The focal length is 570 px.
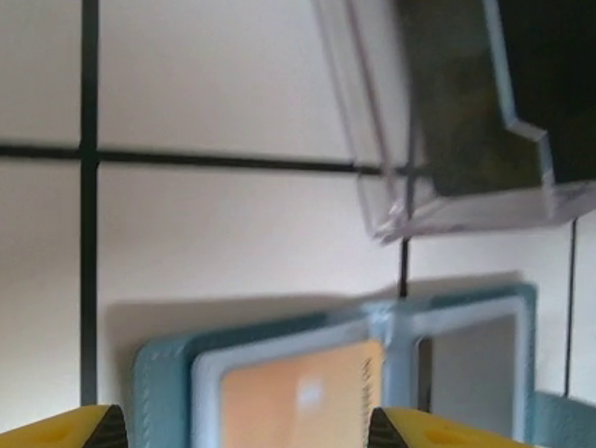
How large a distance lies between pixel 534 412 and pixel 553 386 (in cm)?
2.5

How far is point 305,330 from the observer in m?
0.146

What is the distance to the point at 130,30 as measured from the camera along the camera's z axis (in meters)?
0.124

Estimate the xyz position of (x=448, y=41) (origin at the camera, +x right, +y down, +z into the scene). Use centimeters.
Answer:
(4.4, -5.4, 17.3)

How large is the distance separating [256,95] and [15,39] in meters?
0.059

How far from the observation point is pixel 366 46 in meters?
0.168

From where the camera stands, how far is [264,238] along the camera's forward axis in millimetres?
149

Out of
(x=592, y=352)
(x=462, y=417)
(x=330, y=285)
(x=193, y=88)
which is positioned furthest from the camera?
(x=592, y=352)

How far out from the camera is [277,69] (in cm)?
14.9

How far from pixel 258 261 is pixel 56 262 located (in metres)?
0.052

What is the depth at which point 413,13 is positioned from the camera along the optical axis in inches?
6.90

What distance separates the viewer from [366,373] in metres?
0.157

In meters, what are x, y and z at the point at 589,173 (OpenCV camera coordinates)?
(0.078, -0.014, 0.162)

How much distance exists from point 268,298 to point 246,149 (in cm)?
4.0

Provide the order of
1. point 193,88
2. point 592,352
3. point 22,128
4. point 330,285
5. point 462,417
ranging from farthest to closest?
point 592,352
point 462,417
point 330,285
point 193,88
point 22,128

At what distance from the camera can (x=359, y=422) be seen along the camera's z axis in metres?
0.156

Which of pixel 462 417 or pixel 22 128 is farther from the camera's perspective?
pixel 462 417

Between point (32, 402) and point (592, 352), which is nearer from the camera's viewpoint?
point (32, 402)

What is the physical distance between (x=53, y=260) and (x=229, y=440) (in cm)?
5.6

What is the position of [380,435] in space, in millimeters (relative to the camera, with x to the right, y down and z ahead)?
(12, 32, 88)

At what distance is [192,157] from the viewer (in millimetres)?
135

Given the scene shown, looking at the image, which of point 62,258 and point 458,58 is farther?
point 458,58

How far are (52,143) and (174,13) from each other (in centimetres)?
4.2
